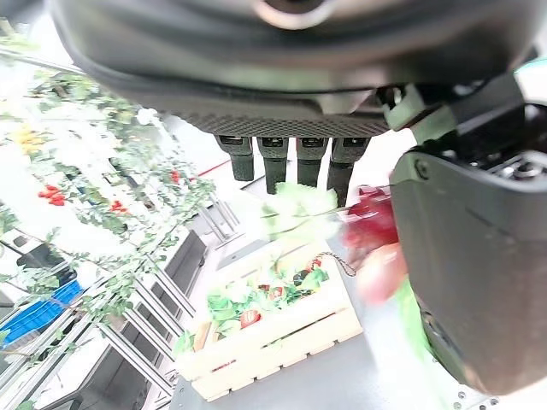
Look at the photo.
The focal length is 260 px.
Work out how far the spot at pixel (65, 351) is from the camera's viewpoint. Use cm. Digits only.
78.4
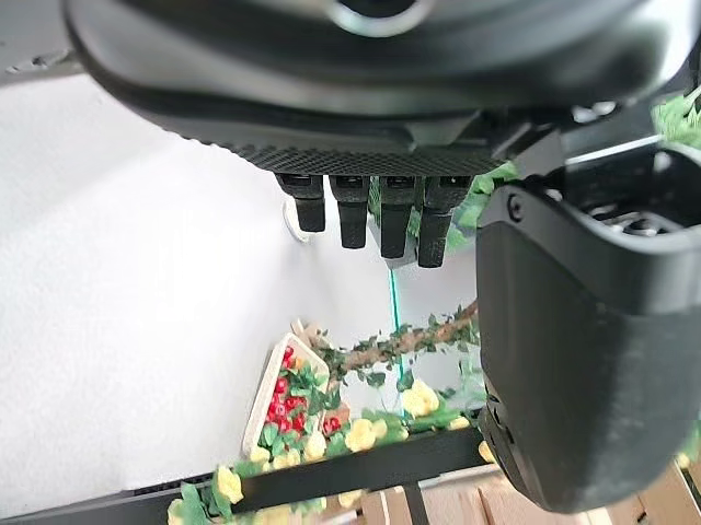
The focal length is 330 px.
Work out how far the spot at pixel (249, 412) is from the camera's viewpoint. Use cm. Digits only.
107.4
